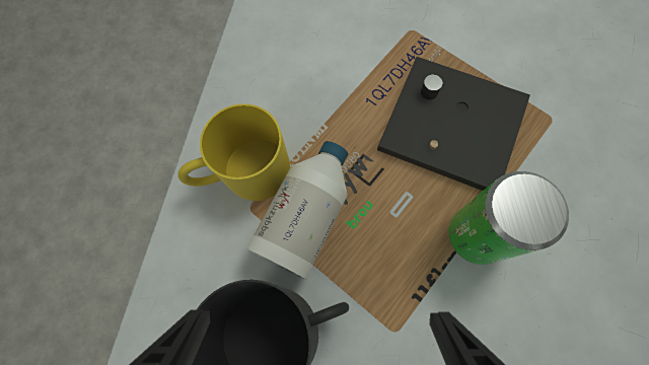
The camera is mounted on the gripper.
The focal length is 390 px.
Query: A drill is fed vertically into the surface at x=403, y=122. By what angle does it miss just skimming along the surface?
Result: Roughly 90 degrees
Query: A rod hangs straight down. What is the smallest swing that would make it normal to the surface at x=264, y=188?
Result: Roughly 89 degrees
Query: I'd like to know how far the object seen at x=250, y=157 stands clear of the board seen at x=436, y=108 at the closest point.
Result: Roughly 10.4 centimetres
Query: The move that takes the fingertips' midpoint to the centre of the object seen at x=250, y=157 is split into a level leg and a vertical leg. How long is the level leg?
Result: Roughly 18.2 centimetres
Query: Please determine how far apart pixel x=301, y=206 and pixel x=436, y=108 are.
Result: Roughly 20.9 centimetres
